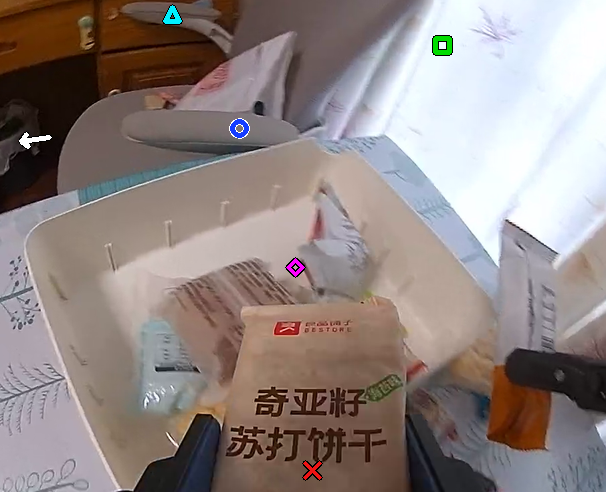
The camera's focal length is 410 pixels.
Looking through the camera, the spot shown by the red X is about 9.0 centimeters away.
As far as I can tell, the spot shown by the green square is 46.4 centimeters from the camera.
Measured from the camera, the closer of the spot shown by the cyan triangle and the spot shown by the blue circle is the spot shown by the blue circle.
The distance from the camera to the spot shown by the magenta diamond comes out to 39.9 centimeters.
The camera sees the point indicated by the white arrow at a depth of 107.3 centimeters.
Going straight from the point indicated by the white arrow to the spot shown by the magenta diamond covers 118.1 centimeters.
